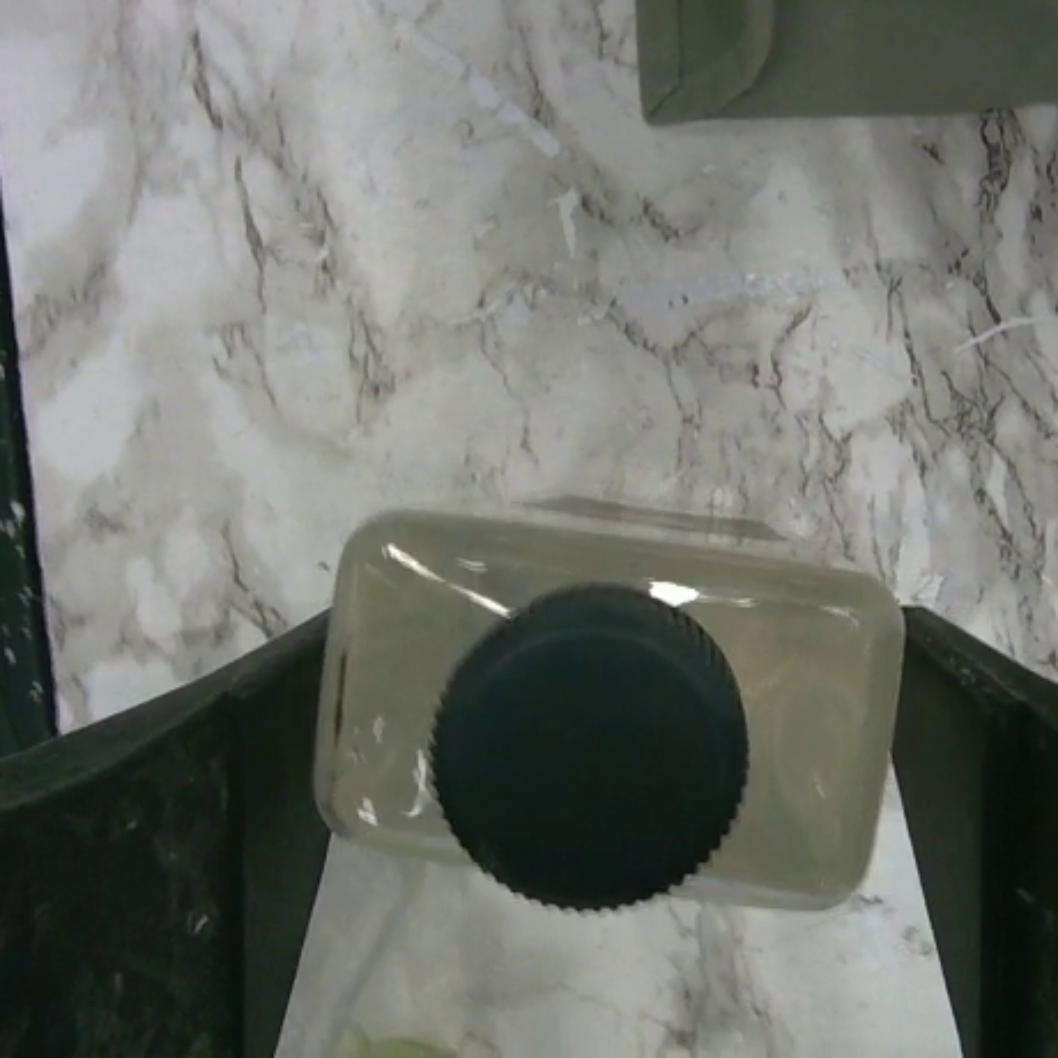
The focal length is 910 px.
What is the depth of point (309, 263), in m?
0.276
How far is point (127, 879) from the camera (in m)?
0.082
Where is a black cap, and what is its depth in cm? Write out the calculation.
Location: (589, 730)
Edges: (588, 587), (588, 907)
Size in pixels = 907 − 587 = 320 px
Real size ≈ 3.4 cm
Depth = focal length × real size ÷ size in pixels = 910 × 3.4 ÷ 320 = 9.7 cm
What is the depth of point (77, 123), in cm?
27.6
